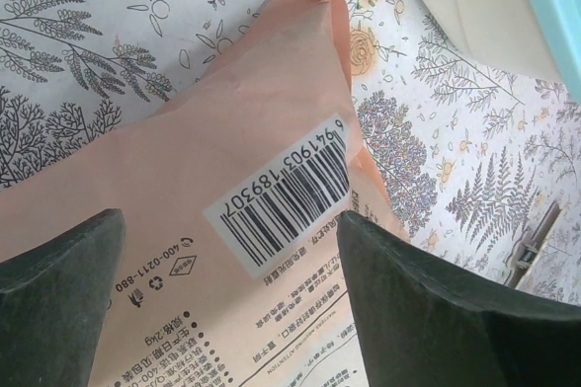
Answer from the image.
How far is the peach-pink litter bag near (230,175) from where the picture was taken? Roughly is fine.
Roughly 16 cm
